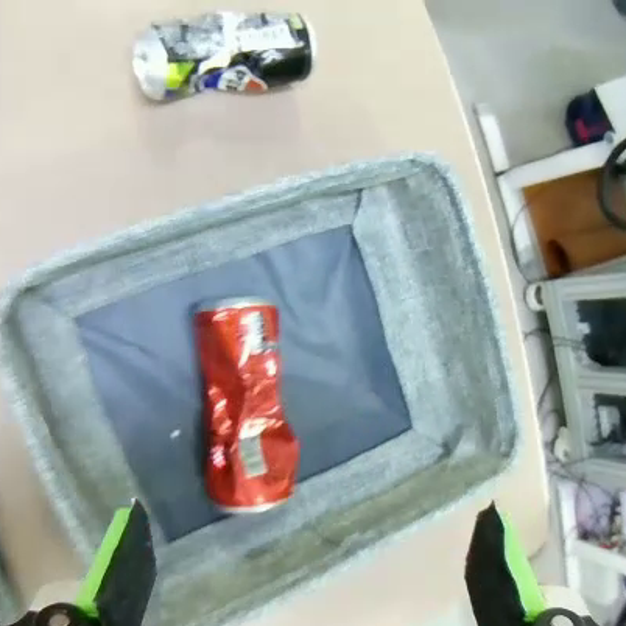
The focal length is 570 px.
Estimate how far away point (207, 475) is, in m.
0.340
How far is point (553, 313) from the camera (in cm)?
147.9
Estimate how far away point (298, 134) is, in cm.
37.6
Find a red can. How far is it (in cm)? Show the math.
Location: (246, 408)
Edge pixels: (239, 297), (255, 511)
Apparent size = √((255 − 239)² + (511 − 297)²) = 215 px
Actual size ≈ 12.6 cm
Depth = focal length × actual size ÷ apparent size = 570 × 12.6 ÷ 215 = 33.4 cm
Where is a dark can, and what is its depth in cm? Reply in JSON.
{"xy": [225, 53], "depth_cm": 31.2}
